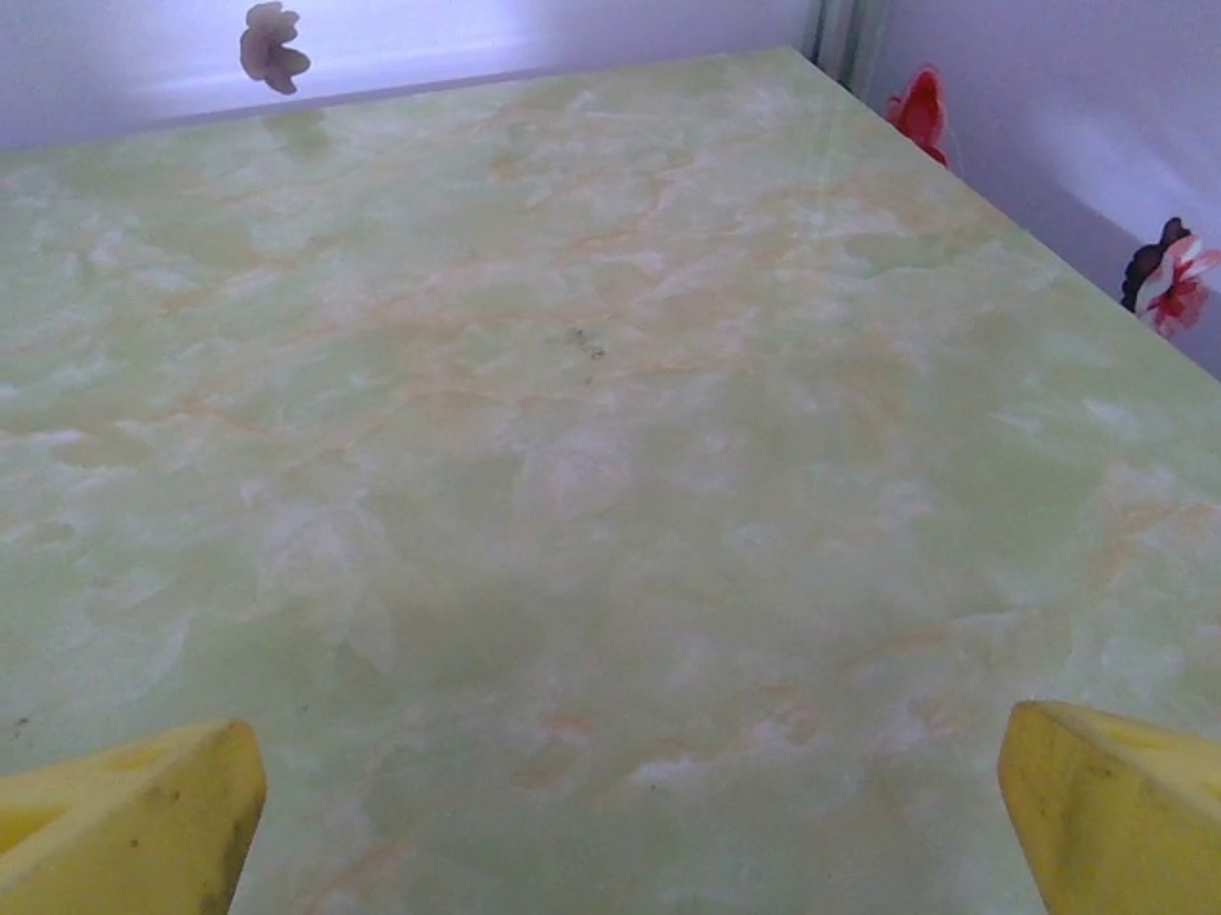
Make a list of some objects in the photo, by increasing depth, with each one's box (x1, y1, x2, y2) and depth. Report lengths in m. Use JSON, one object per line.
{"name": "red flower", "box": [1133, 234, 1221, 339], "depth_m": 0.297}
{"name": "brown flower", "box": [240, 2, 309, 95], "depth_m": 0.372}
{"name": "red flower", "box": [887, 65, 948, 166], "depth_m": 0.412}

